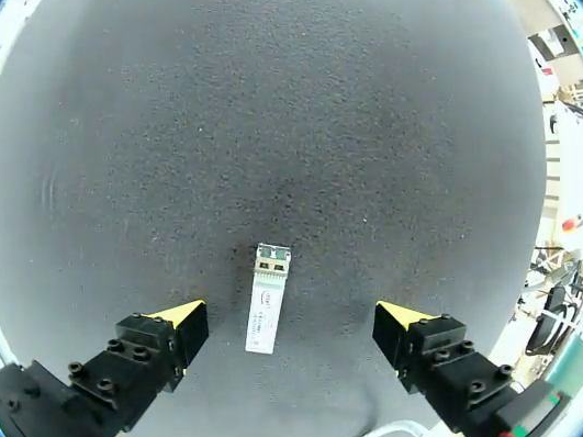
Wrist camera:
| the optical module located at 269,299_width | 0.013 metres |
